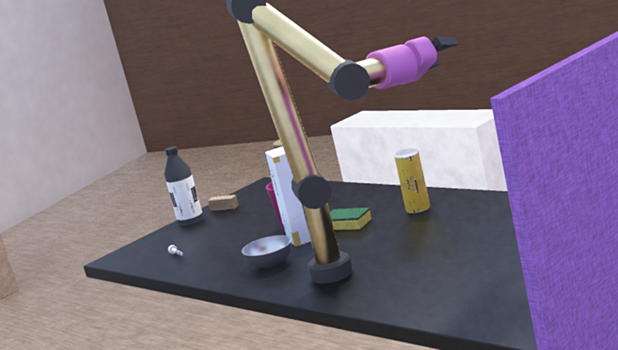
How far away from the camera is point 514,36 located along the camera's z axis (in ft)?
18.80

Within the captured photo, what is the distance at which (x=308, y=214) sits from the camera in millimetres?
1878

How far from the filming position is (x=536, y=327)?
4.694 ft

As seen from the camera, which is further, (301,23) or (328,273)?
(301,23)

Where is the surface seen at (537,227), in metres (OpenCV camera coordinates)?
(0.316, 0.073, 1.396)

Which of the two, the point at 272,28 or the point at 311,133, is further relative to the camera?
the point at 311,133

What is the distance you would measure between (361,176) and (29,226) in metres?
2.99

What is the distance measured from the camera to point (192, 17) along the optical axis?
6726mm

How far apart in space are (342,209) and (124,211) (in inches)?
153.32

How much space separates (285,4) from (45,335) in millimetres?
2871

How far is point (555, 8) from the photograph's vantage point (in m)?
5.56

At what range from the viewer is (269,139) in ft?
22.24

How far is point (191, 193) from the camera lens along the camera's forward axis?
8.068ft

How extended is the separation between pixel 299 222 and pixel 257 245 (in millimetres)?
101

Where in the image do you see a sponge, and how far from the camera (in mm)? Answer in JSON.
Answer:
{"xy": [350, 218], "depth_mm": 2148}

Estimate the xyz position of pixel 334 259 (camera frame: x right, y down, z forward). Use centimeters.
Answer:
(4.9, 16.0, 190.1)

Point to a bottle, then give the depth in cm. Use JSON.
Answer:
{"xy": [181, 189], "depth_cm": 244.6}

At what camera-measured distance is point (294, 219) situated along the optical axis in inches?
83.66

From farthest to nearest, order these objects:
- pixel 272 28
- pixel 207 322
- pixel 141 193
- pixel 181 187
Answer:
pixel 141 193 → pixel 207 322 → pixel 181 187 → pixel 272 28
